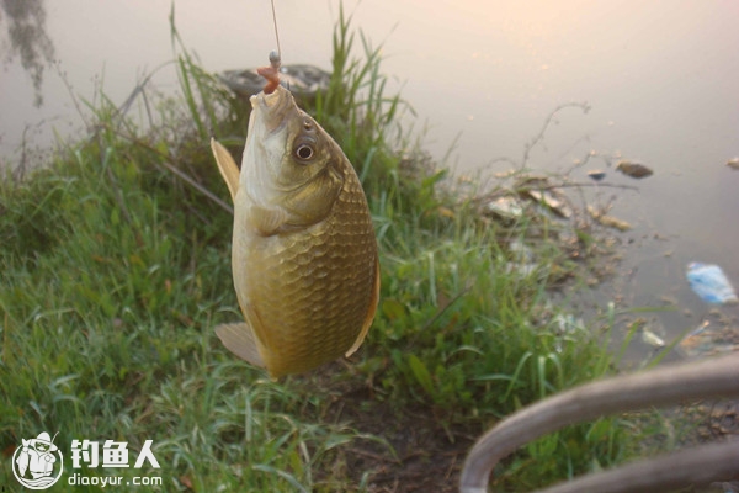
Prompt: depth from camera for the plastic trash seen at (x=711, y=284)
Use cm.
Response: 219.9 centimetres

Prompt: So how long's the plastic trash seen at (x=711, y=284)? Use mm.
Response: 120 millimetres

